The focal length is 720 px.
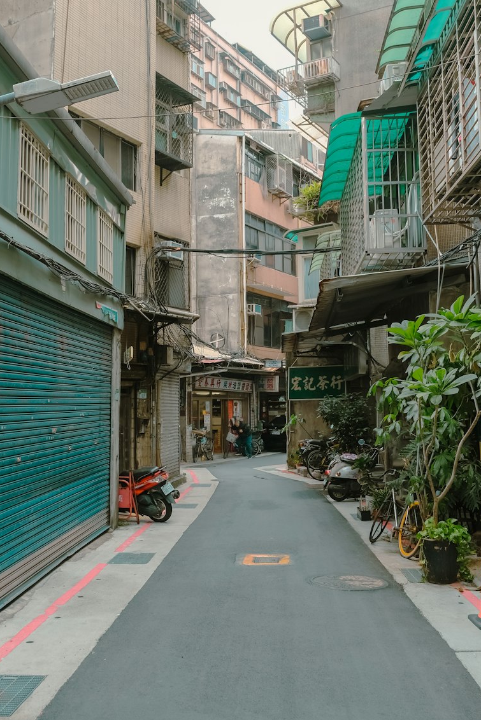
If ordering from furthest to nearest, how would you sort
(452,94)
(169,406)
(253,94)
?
(253,94) > (169,406) > (452,94)

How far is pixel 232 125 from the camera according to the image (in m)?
48.6

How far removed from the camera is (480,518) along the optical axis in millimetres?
10604

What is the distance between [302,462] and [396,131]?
491 inches

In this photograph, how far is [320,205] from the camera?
24538 mm

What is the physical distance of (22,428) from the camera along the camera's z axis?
824 centimetres

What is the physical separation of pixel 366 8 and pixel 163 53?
6.49 metres

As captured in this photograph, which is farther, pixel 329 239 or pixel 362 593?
pixel 329 239

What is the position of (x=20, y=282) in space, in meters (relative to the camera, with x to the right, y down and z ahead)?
(-2.44, -0.86, 7.95)

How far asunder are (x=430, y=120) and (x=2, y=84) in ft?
21.0

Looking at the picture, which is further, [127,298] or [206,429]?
[206,429]

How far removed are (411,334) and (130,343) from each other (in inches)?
382

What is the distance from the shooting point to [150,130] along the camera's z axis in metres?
18.6

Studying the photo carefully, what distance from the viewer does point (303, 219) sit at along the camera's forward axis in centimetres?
2893

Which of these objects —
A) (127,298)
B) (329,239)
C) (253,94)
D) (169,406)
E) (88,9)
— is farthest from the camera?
(253,94)

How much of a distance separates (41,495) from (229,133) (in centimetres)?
2869

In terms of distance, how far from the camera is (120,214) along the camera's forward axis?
13.6 metres

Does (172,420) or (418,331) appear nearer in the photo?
(418,331)

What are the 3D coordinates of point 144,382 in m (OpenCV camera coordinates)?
(-2.41, 0.56, 18.08)

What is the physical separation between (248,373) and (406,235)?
2292cm

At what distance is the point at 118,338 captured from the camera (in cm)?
1305

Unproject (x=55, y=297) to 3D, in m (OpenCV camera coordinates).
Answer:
(-2.39, -0.81, 9.24)

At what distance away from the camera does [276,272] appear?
3841 centimetres
